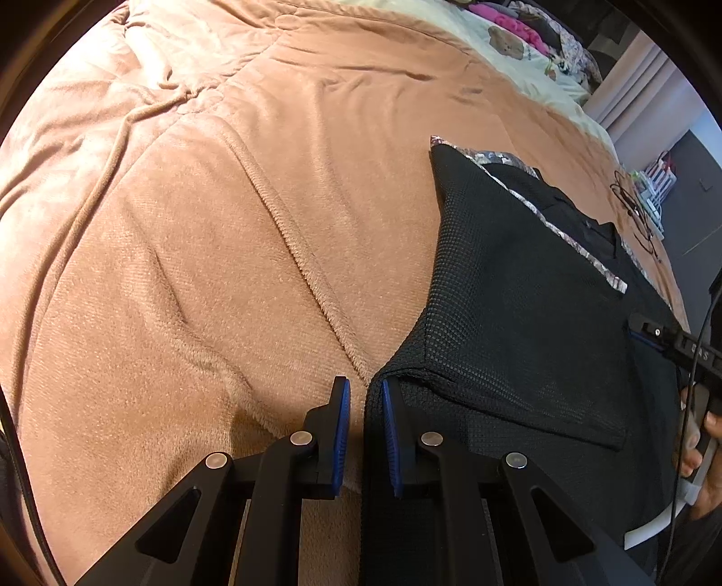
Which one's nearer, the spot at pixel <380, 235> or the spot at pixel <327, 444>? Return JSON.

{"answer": "spot at pixel <327, 444>"}

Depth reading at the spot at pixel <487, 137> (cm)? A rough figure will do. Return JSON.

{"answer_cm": 27}

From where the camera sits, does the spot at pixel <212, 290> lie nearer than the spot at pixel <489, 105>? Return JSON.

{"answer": true}

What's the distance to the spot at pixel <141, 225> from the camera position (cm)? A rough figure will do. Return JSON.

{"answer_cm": 12}

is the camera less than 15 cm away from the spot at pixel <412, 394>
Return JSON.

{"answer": true}

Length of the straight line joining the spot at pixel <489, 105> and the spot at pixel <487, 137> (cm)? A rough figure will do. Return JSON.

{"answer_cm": 16}

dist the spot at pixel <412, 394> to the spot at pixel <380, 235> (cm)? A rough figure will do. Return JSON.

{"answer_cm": 9}

